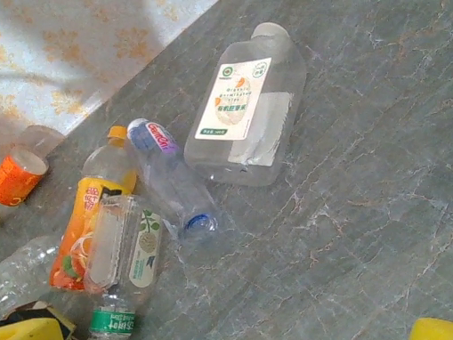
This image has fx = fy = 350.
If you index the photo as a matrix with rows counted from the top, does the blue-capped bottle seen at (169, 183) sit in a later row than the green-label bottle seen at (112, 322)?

No

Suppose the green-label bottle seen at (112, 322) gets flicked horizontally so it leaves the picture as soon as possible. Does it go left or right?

Left

